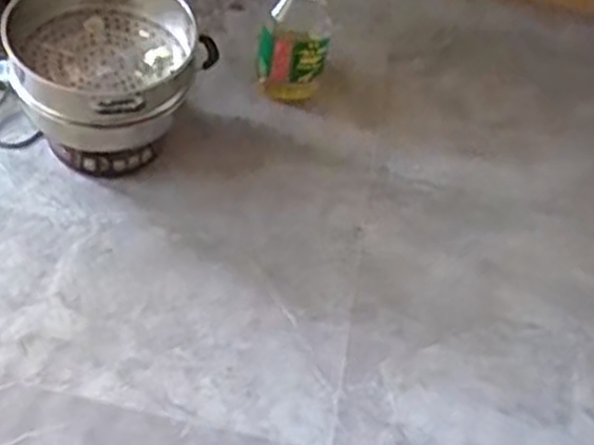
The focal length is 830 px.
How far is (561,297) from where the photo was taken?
1747 millimetres

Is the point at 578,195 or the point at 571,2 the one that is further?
the point at 571,2

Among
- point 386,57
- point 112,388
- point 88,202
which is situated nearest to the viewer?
point 112,388

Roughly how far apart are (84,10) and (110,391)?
2.596 feet

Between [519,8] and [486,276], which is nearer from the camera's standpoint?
[486,276]

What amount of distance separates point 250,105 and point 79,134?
504 millimetres

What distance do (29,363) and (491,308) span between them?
90.9 cm

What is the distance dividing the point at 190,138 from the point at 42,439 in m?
0.729

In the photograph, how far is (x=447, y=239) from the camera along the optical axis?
5.880 ft

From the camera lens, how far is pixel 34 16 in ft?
5.516

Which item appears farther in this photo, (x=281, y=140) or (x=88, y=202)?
(x=281, y=140)

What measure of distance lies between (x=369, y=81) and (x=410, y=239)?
0.472 metres

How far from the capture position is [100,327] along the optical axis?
1575 mm

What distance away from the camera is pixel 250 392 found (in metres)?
1.528

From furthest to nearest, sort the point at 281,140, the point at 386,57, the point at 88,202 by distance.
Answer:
the point at 386,57 > the point at 281,140 > the point at 88,202

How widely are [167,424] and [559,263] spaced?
0.902 meters

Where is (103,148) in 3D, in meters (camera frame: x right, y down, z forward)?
(-0.375, -0.144, 1.598)

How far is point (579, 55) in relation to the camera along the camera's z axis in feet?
6.932

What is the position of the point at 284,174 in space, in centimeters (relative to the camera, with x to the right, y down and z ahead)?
(-2.8, -10.6, 182.8)

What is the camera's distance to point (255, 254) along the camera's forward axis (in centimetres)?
171.2

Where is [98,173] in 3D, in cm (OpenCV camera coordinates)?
(-42.0, -10.4, 174.0)

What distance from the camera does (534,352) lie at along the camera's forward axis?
5.430ft

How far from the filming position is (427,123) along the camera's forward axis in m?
1.991
